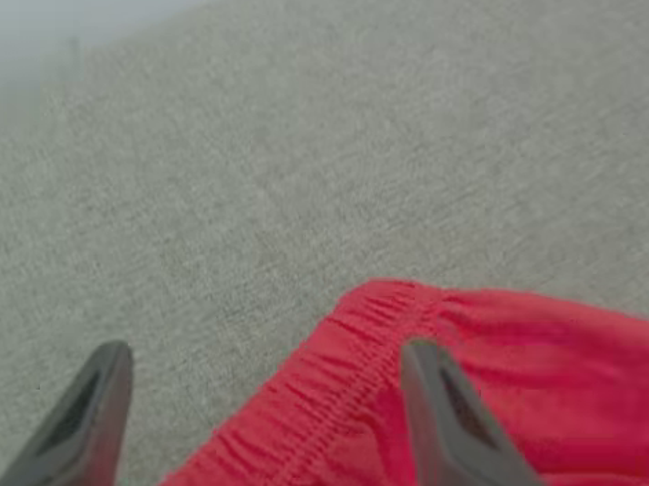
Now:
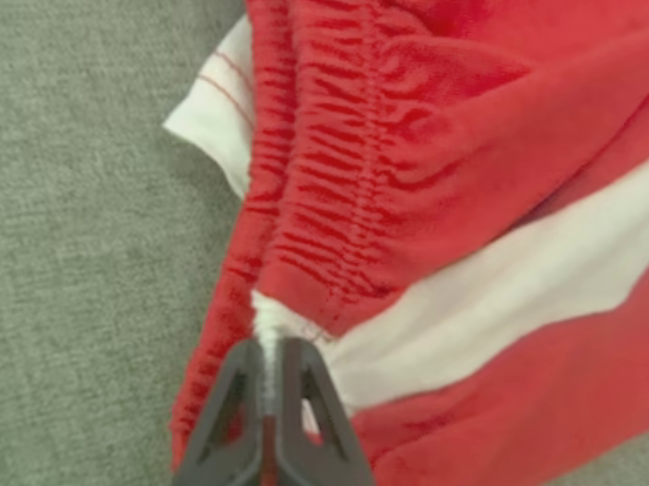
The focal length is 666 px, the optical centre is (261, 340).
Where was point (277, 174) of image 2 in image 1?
out of view
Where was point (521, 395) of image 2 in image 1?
out of view
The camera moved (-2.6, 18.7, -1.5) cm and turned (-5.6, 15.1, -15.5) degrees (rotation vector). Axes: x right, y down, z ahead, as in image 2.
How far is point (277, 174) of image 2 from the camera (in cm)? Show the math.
Match in image 1: out of view, so can't triangulate
Estimated depth ~ 12.3 cm
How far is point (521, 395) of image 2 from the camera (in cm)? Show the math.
Match in image 1: out of view, so can't triangulate
Estimated depth ~ 13.6 cm
